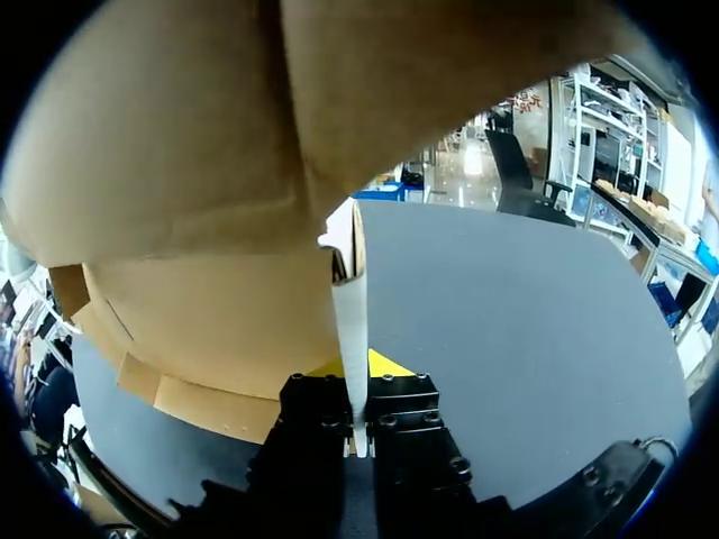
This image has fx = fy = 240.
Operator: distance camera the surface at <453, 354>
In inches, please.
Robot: approximately 7.4 in
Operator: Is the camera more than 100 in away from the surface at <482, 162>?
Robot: yep
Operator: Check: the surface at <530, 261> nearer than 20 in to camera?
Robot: yep
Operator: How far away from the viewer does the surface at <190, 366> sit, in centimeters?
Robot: approximately 12.6 cm
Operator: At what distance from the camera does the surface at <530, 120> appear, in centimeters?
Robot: approximately 185.0 cm
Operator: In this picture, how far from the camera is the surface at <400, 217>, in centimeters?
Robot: approximately 44.0 cm
